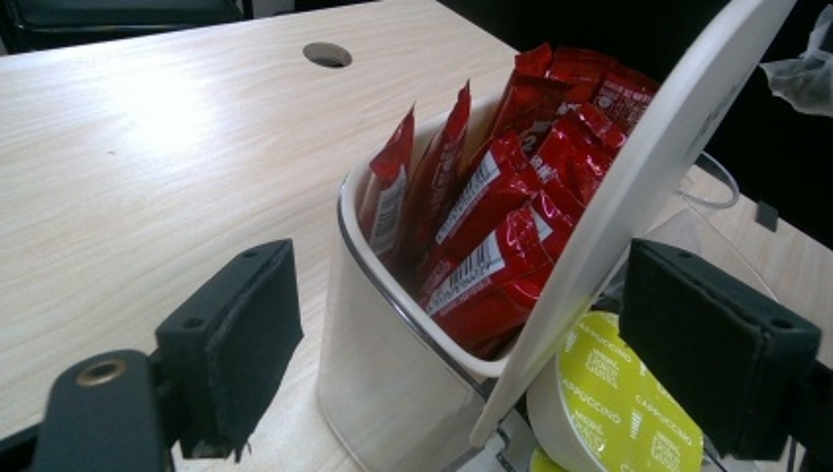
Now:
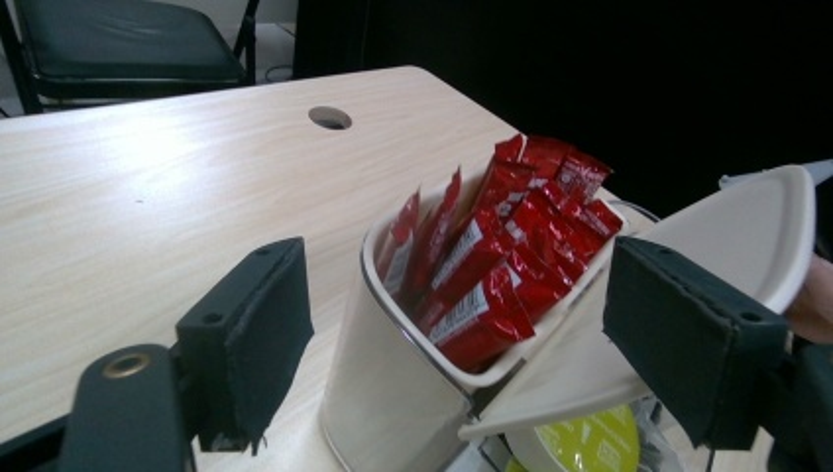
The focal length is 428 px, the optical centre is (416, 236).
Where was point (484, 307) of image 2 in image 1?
[498, 265]
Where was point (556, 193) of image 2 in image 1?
[594, 120]
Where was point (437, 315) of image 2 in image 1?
[442, 276]
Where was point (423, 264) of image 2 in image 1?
[424, 212]
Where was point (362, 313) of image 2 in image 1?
[348, 281]
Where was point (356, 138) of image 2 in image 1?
[356, 77]
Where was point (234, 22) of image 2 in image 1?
out of view
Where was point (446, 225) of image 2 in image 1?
[452, 160]
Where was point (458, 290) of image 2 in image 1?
[467, 243]
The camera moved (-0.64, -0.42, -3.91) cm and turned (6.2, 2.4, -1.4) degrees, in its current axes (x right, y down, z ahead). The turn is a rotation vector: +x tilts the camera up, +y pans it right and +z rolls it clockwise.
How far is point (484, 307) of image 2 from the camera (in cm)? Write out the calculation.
In image 1: (498, 265)
Lens distortion: small
Corrected for the turn = (498, 265) rotated by (-6.2, -2.4, 1.4) degrees = (479, 313)
Disparity in y = 313 - 307 = 6 px, too small to triangulate
Depth: about 14.6 cm
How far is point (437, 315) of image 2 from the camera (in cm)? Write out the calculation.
In image 1: (442, 276)
Lens distortion: small
Corrected for the turn = (442, 276) rotated by (-6.2, -2.4, 1.4) degrees = (423, 324)
Disparity in x = 423 - 437 = -14 px
Pixels from centre = 423 - 416 = 7 px
Depth = (focal length * move right - pixels from centre * move ahead) / disparity = (428 * (-0.64) - 7 * (-3.91)) / (-14) = (-273.92 - (-27.37)) / (-14) = -246.55 / (-14) = 17.6 cm
